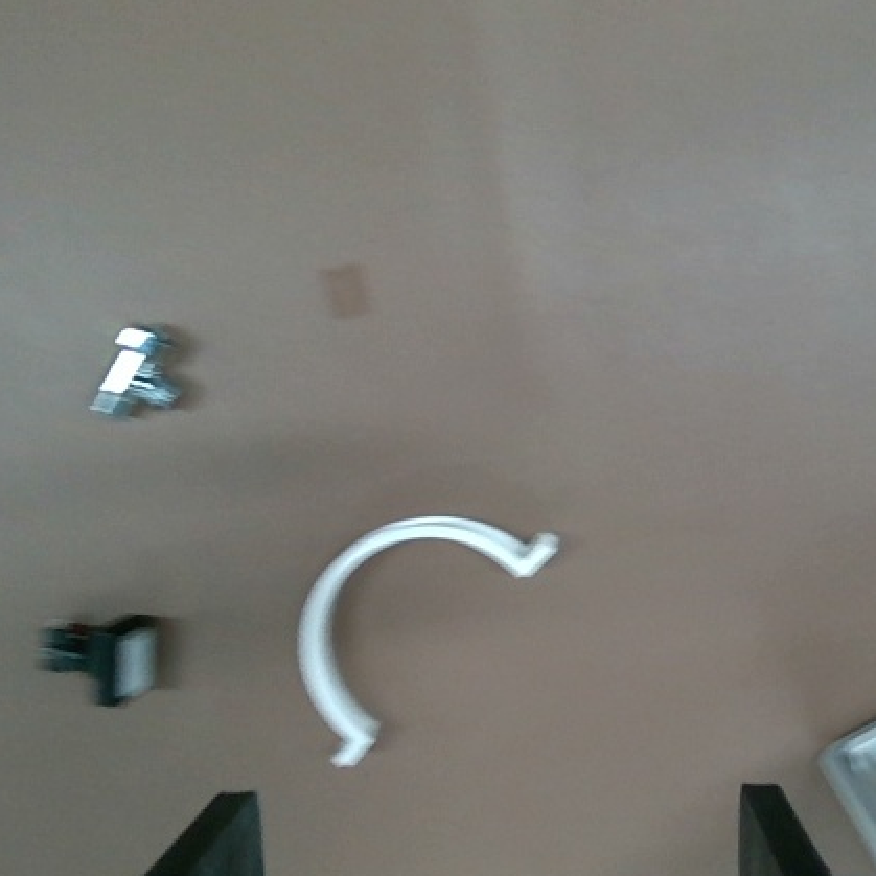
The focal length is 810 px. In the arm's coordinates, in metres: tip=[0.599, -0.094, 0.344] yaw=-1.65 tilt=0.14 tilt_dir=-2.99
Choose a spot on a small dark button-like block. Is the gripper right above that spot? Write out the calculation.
Small dark button-like block: pixel (107, 657)
Spot straight below the gripper: (521, 473)
Gap right in the picture ≈ -0.253 m
Gap up in the picture ≈ -0.100 m
Picture right, in the arm's axes = (cos(yaw), sin(yaw)) = (cos(-1.65), sin(-1.65)) = (-0.079, -0.997)
Picture up, in the arm's axes = (-sin(yaw), cos(yaw)) = (0.997, -0.079)
Move = gap right × picture right + gap up × picture up = -0.253 × (-0.079, -0.997) + (-0.100) × (0.997, -0.079) = (-0.080, 0.260) m
Goal = tip + move = (0.599, -0.094) + (-0.080, 0.260) = (0.519, 0.166) m
Length of the move = √((-0.080)² + 0.260²) = 0.272 m
Lined up (within 0.02 m)? 0.272 ≥ 0.02, so no
